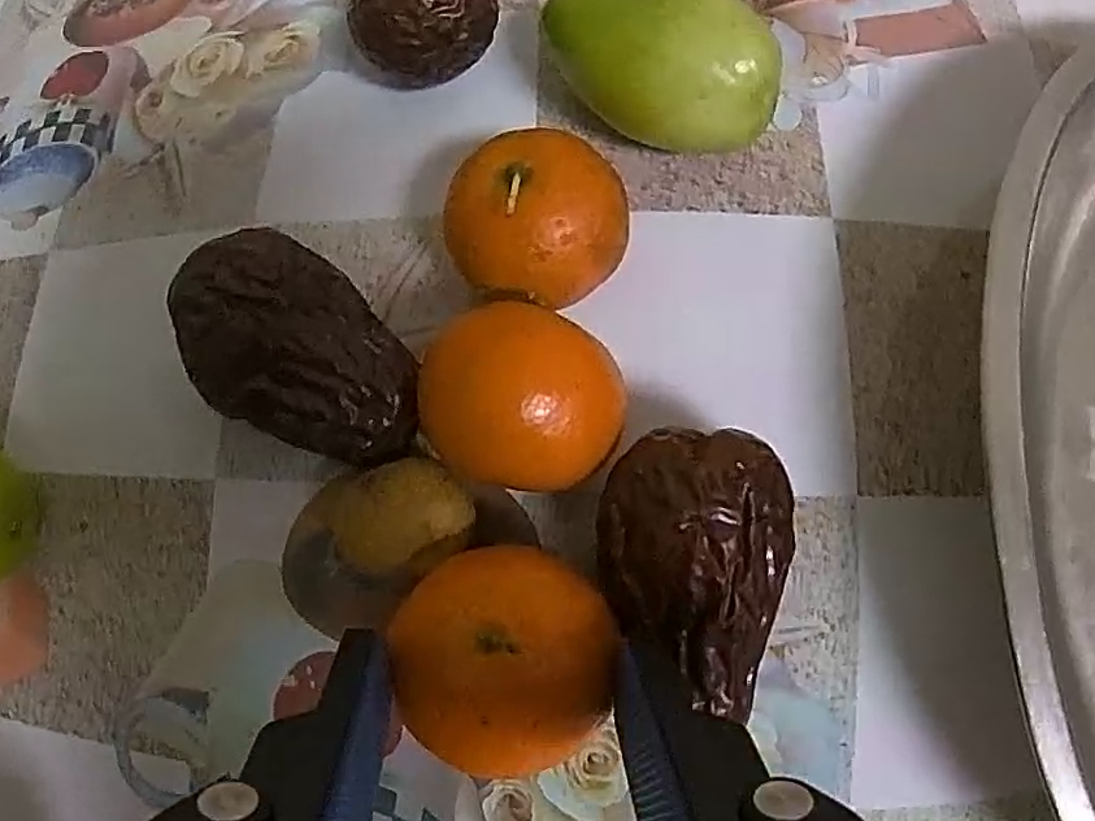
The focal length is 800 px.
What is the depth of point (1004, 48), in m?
0.16
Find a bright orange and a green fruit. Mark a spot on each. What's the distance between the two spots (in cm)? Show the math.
Bright orange: at (537, 209), depth: about 13.9 cm
Green fruit: at (660, 51), depth: about 14.0 cm
Difference across the image: about 4.2 cm
Depth difference = 14.0 - 13.9 = 0.1 cm
Straight-line distance = sqrt(difference across the image^2 + depth difference^2) = sqrt(4.2^2 + 0.1^2) = 4.2 cm
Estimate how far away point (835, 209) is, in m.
0.16
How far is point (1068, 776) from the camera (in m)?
0.10
